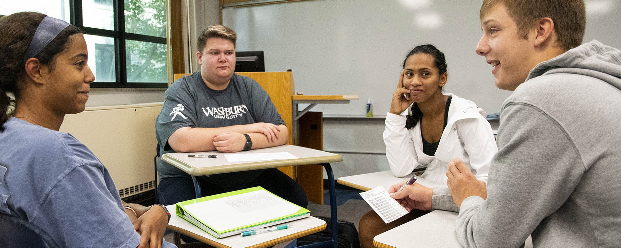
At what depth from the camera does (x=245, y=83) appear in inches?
99.5

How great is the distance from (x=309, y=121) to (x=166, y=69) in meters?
1.68

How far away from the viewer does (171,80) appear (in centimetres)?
417

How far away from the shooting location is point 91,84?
3.30 m

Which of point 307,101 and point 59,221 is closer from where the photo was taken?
point 59,221

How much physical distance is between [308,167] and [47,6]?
253 cm

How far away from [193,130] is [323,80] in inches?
103

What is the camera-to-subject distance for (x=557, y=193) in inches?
28.8

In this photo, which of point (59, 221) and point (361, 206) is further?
point (361, 206)

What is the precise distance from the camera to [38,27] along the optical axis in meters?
0.91

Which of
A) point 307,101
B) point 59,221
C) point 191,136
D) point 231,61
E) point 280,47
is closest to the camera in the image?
point 59,221

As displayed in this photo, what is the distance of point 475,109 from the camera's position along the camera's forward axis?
68.4 inches

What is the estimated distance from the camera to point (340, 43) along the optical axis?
14.3 ft

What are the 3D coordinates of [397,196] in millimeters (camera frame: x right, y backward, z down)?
(293, -1338, 246)

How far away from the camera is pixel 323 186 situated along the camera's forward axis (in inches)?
180

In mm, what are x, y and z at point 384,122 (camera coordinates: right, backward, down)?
(802, -4314, -11)

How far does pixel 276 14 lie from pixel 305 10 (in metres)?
0.36

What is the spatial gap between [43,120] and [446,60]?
3.73 metres

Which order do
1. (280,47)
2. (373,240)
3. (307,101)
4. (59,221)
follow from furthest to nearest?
(280,47)
(307,101)
(373,240)
(59,221)

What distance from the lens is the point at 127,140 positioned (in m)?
3.25

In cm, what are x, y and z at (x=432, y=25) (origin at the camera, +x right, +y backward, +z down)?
(124, -402, -100)

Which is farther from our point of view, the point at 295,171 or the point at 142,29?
the point at 142,29

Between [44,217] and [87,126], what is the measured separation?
2414 mm
